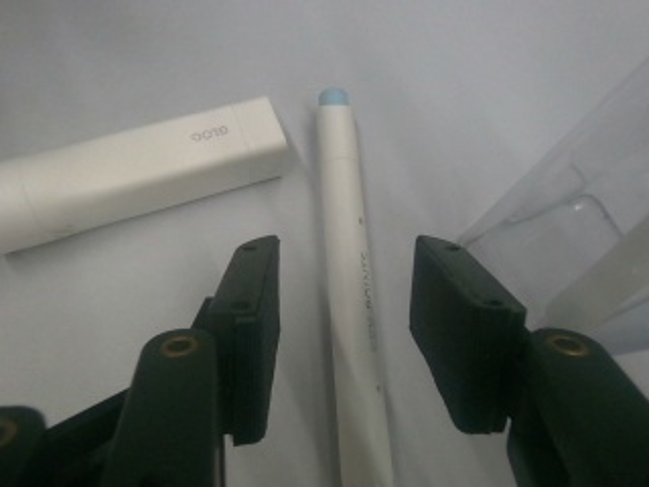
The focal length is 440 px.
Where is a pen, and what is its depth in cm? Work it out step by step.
Pixel: (353, 305)
Opposite edges: (326, 291), (373, 286)
Apparent span = √((373 - 326)² + (291 - 286)²) = 47 px
True span ≈ 1.3 cm
Distance = focal length × true span / apparent span = 440 × 1.3 / 47 = 12.2 cm
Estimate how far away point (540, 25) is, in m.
0.182
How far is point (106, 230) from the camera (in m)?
0.134
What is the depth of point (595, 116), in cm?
16.7
